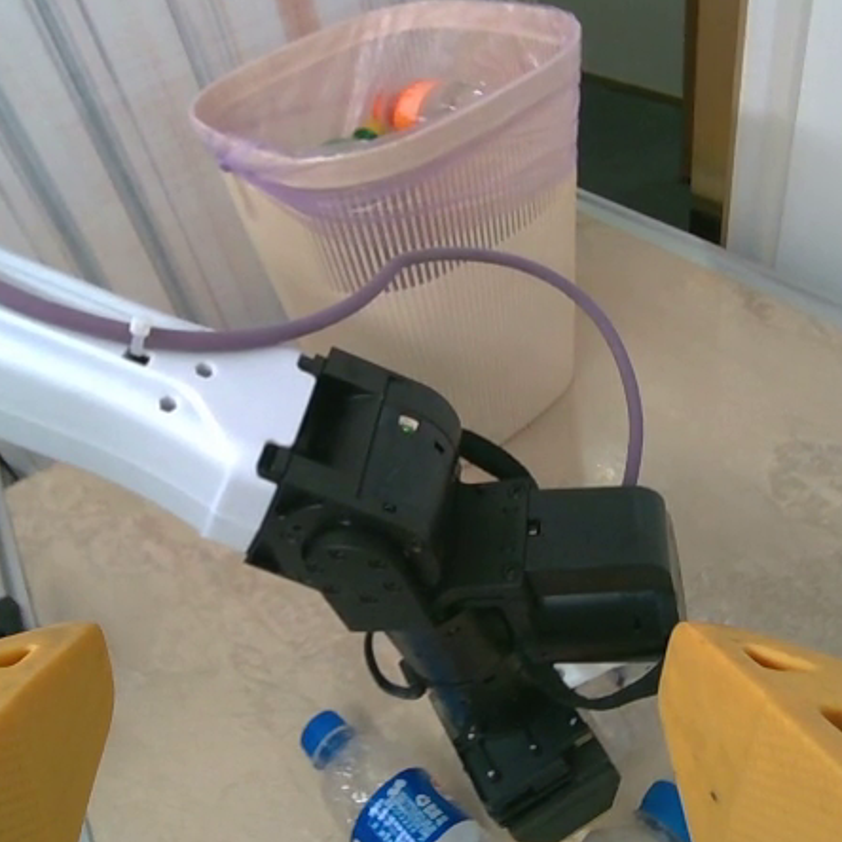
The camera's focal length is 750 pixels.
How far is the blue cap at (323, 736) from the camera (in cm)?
42.9
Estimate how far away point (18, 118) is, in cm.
66.3
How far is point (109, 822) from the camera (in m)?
0.479
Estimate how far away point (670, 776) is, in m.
0.423
